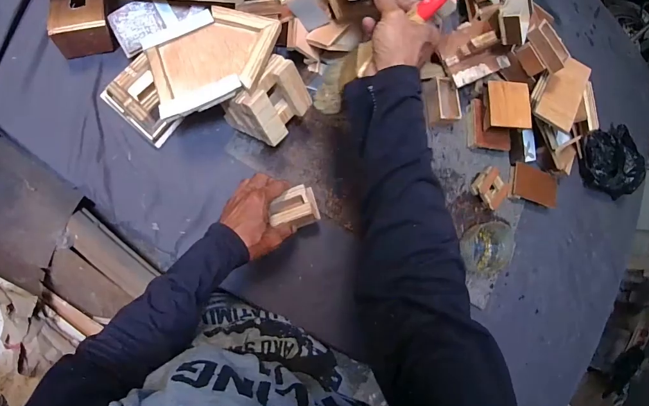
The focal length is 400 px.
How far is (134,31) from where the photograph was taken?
0.460m

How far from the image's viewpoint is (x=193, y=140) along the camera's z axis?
1.776 ft

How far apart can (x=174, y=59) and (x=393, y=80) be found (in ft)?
0.951

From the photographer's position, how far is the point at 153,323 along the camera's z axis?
1.250 ft

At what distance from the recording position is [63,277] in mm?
979

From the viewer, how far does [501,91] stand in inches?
25.22

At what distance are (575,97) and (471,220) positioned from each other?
31.7cm

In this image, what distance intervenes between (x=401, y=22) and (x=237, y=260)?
1.003ft

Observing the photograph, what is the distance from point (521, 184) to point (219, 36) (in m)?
0.616

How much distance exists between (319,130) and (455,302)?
14.46 inches

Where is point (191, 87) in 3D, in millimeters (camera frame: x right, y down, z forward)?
(-159, -138, 443)

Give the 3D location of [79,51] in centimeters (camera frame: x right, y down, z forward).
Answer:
(-34.2, -20.8, 44.7)

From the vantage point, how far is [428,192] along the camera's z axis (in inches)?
14.25

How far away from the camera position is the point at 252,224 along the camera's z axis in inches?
17.82

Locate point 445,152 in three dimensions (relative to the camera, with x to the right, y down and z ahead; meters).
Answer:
(0.221, -0.084, 0.690)

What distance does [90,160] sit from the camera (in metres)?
0.487

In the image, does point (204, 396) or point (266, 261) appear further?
point (266, 261)

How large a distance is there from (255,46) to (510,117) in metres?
0.454

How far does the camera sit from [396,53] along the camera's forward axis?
1.137ft
